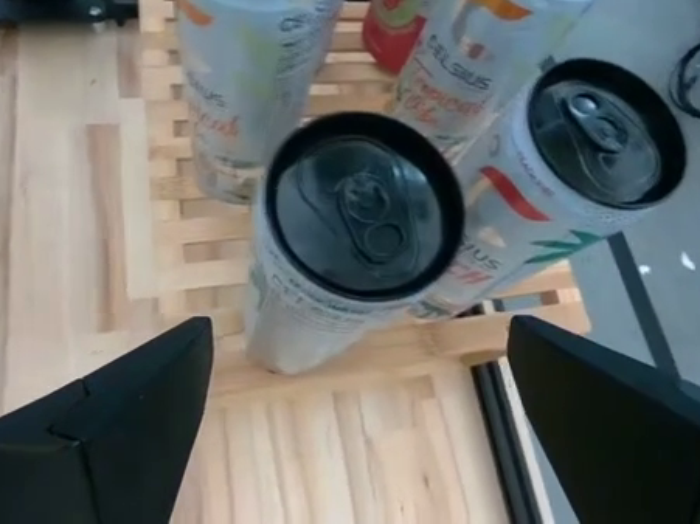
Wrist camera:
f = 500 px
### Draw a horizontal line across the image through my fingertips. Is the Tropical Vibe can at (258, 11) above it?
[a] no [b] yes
b

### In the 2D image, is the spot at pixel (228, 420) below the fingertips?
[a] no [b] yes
b

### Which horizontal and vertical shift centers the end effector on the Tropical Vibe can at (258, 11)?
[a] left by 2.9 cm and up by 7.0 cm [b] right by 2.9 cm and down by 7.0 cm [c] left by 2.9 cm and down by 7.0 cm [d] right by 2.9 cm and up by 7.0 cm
a

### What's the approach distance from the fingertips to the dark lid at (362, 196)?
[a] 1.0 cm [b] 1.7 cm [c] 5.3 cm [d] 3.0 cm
d

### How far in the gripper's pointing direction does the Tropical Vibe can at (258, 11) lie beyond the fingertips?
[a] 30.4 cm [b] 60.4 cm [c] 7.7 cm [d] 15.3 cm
c

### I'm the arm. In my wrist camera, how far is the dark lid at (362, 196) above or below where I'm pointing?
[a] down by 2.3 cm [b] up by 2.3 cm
b

